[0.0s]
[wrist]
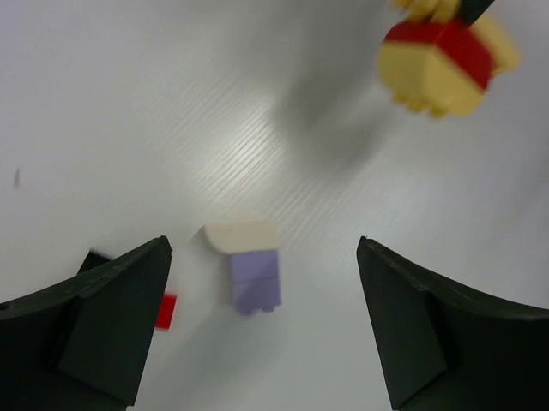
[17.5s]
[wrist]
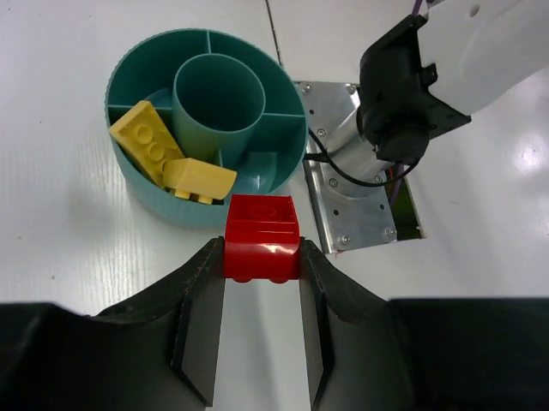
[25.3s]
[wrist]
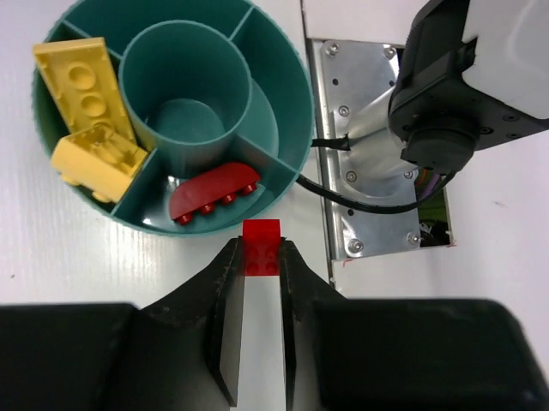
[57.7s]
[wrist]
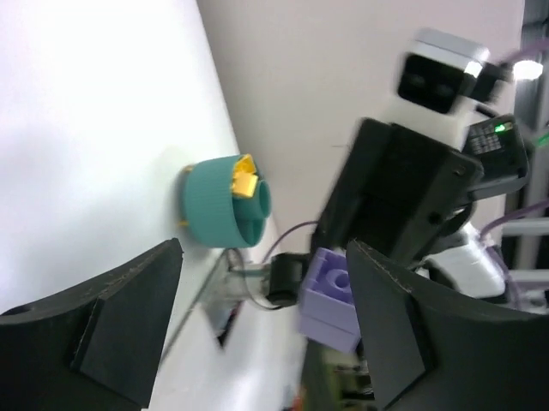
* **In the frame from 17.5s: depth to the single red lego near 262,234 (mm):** 145
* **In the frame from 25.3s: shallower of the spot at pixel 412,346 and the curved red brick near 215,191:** spot at pixel 412,346
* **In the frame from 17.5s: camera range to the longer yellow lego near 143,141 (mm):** 223
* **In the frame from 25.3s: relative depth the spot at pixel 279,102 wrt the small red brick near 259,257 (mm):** 92
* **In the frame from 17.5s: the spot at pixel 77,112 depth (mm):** 307
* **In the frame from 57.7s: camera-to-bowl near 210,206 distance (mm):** 480
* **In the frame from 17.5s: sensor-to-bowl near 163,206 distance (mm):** 235
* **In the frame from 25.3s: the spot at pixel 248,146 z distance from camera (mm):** 193
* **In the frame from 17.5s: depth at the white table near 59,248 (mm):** 272
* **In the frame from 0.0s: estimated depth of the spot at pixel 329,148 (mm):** 280
